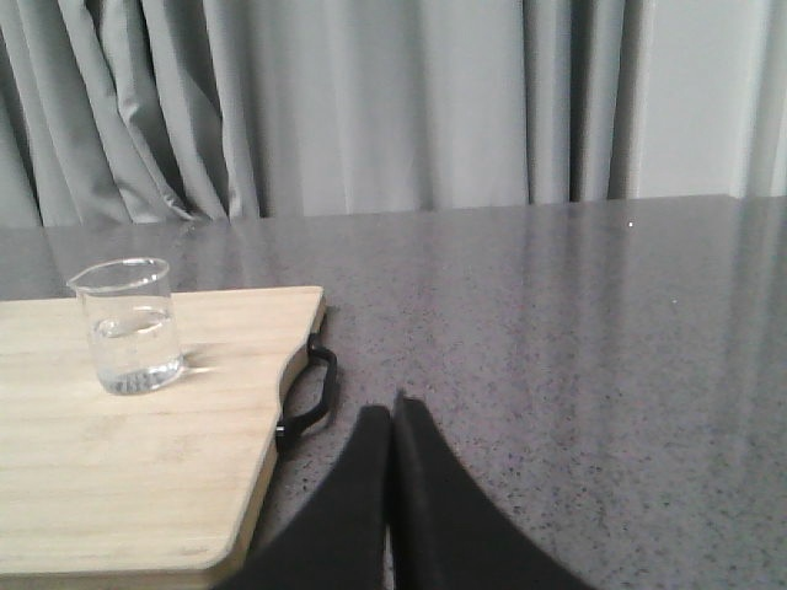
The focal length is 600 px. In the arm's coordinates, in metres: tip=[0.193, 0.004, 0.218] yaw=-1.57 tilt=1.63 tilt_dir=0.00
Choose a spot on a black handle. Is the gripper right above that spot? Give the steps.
Black handle: at (330, 386)
Spot straight below the gripper: below the image
Error right in the image ≈ -0.046 m
Error up in the image ≈ 0.198 m
Image right, in the arm's axes = (cos(yaw), sin(yaw)) = (cos(-1.57), sin(-1.57)) = (0.001, -1.000)
Image up, in the arm's axes = (-sin(yaw), cos(yaw)) = (1.000, 0.001)
Move = error right · image right + error up · image up = -0.046 · (0.001, -1.000) + 0.198 · (1.000, 0.001) = (0.198, 0.046) m
Goal = tip + move = (0.193, 0.004) + (0.198, 0.046) = (0.391, 0.050) m
Length of the move = √(0.198² + 0.046²) = 0.203 m
Lined up (within 0.02 m)? 0.203 ≥ 0.02, so no
